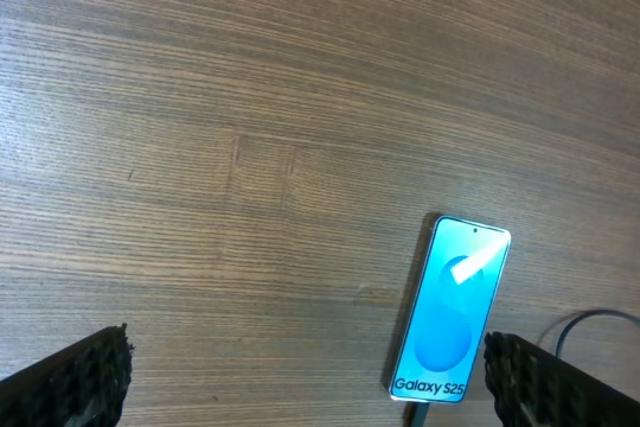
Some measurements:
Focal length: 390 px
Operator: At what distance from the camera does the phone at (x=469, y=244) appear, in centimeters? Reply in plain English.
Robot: From the lens, the phone at (x=469, y=244) is about 29.4 cm away.
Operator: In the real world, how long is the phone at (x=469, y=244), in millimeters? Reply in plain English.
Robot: Measured end to end, the phone at (x=469, y=244) is approximately 146 mm.
